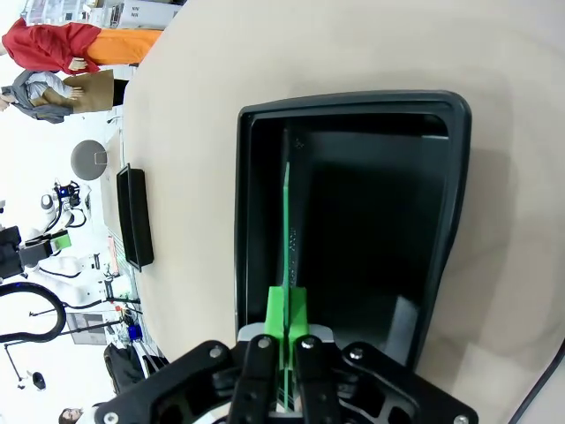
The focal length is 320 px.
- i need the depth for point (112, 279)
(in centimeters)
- About 154.8 centimeters.
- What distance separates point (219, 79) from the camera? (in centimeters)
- About 26.9 centimeters.
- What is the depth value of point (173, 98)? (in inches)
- About 14.5 inches.
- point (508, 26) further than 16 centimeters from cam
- No.
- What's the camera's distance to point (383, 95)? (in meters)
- About 0.112 meters.
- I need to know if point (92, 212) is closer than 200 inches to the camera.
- Yes.
